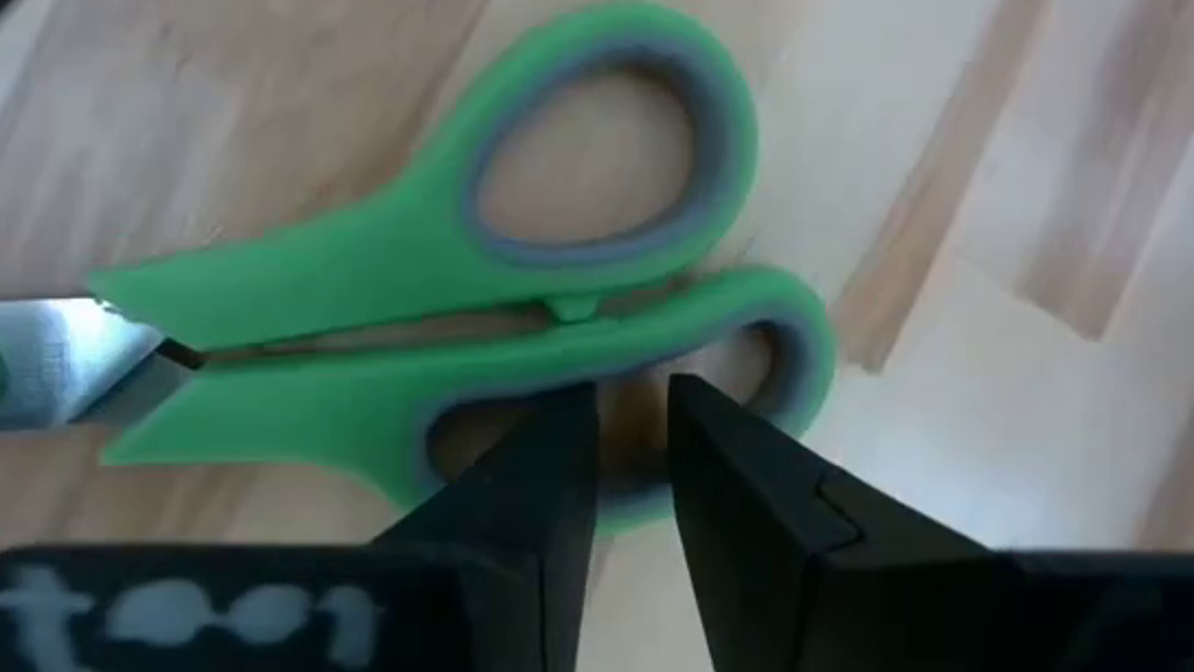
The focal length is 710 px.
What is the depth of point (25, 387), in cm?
7.7
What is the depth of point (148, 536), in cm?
8.3
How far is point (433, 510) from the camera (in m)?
0.07
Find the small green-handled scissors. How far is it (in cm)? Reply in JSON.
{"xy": [389, 273], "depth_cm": 8.4}
